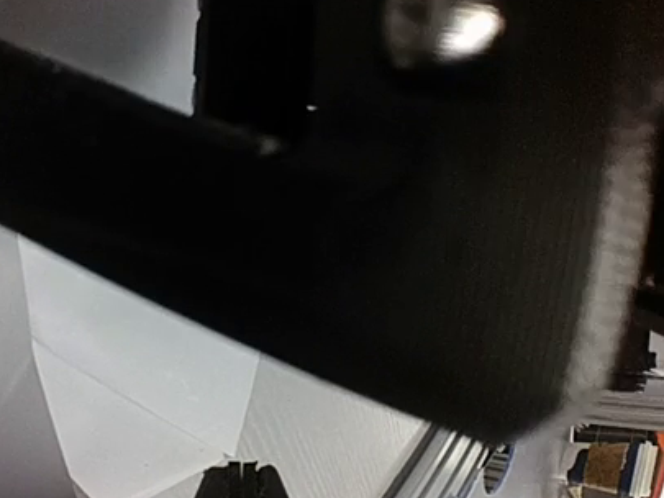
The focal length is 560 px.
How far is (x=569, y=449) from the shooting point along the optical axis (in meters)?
0.79

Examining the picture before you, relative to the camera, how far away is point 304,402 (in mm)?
271

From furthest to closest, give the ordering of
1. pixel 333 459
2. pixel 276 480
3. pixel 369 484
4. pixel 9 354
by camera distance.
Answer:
pixel 369 484 > pixel 333 459 > pixel 9 354 > pixel 276 480

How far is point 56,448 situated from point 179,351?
2.40 inches

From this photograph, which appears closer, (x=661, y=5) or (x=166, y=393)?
(x=661, y=5)

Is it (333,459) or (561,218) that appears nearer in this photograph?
(561,218)

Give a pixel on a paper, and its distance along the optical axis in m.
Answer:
(131, 361), 0.187 m

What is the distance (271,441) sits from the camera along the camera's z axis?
251mm

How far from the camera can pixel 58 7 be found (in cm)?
15.3

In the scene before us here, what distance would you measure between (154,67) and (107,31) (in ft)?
0.08

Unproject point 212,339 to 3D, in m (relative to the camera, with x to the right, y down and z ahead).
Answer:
(-0.047, 0.037, 0.219)

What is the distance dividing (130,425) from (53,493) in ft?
0.13

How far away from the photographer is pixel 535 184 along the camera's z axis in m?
0.03

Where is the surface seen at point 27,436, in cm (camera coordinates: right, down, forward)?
(-9.3, 6.1, 15.0)

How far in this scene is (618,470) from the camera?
731mm

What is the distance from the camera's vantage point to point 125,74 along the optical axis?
178 millimetres

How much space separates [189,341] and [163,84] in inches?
3.88

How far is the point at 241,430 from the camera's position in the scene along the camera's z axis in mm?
234
